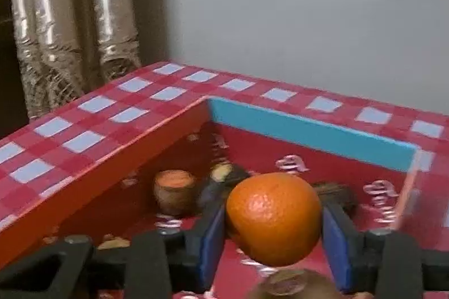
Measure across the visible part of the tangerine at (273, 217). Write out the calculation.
Physical size ≈ 2.9 cm
Edge pixels: (273, 173), (273, 266)
Size in pixels = 266 − 173 = 93 px
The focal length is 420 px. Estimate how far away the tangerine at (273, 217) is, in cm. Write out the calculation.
Distance = focal length × physical size ÷ size in pixels = 420 × 2.9 ÷ 93 = 13.1 cm
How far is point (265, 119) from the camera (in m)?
0.31
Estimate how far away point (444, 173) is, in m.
0.33
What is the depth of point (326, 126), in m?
0.29
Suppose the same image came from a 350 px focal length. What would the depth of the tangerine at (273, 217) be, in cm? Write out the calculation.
Distance = focal length × physical size ÷ size in pixels = 350 × 2.9 ÷ 93 = 10.9 cm
